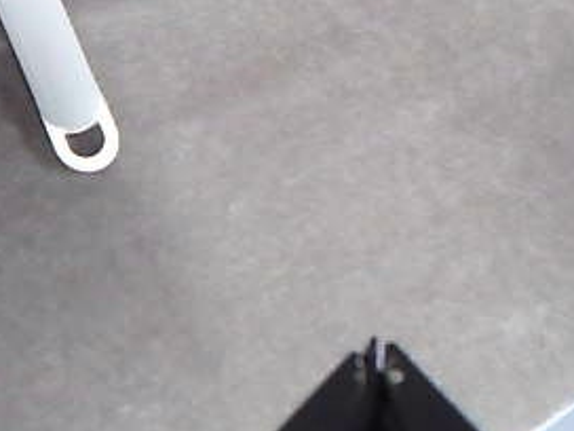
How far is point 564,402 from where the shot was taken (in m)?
0.320

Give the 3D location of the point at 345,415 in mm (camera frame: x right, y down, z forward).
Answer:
(7, 22, 108)

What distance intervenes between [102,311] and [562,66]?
0.189 m

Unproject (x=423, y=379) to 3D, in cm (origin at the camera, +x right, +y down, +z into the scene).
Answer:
(1.7, 2.0, 11.8)

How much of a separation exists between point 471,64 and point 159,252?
0.132 metres

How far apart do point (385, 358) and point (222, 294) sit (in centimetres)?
16.7

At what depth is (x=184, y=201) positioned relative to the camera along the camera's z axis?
30.2 centimetres

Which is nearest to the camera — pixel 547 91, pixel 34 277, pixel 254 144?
pixel 34 277

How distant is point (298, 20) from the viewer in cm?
32.8

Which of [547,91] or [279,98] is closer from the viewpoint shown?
[279,98]

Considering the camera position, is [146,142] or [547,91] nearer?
[146,142]

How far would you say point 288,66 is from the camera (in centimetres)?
32.2

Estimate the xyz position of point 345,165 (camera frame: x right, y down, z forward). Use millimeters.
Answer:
(19, -17, 319)

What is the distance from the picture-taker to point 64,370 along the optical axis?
282 mm

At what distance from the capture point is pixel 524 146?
13.34 inches

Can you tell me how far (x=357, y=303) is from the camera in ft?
1.014

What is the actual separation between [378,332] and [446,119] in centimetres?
8.0

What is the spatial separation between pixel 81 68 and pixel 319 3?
0.283 feet

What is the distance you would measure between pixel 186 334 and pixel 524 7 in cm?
17.6

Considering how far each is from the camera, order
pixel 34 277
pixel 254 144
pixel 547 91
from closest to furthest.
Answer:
1. pixel 34 277
2. pixel 254 144
3. pixel 547 91

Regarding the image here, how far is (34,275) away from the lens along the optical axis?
286 mm

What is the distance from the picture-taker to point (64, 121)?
29.4 cm
